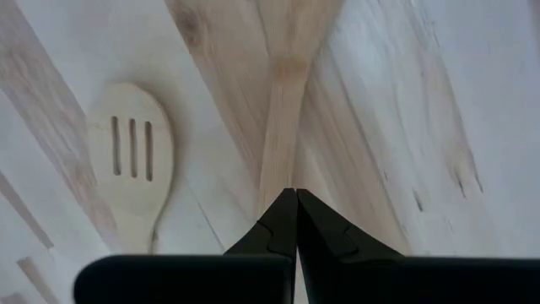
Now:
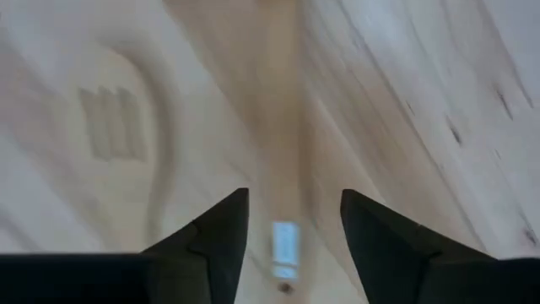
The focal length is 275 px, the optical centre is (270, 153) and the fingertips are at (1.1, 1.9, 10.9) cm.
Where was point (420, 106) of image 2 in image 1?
[395, 178]
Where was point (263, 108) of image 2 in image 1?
[263, 153]
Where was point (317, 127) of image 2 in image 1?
[305, 175]
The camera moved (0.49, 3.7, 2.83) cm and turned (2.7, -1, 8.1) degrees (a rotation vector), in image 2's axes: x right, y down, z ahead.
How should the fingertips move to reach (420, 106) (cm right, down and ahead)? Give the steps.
In image 1: (395, 178)
Lens distortion: small
Corrected for the turn = (395, 178) rotated by (-2.7, 1, -8.1) degrees = (405, 173)
Parallax in y = 173 - 106 = 67 px
Pixels from centre = 173 - 153 = 20 px
Depth = (focal length × move down - pixels from centre × move ahead) / parallax = (275 × 3.7 - 20 × 2.83) / 67 = (1017.5 - 56.6) / 67 = 960.9 / 67 = 14.3 cm
Right of the camera = (x - centre x) × depth / focal length = (420 - 270) × 14.3 / 275 = 7.8 cm
Down from the camera = (y - centre y) × depth / focal length = (106 - 153) × 14.3 / 275 = -2.4 cm
Offset = (right, down, depth) - fingertips = (7.8, -2.4, 14.3) - (1.1, 1.9, 10.9) = (6.7, -4.3, 3.4) cm
If I closed now, would that point be between the fingertips? no
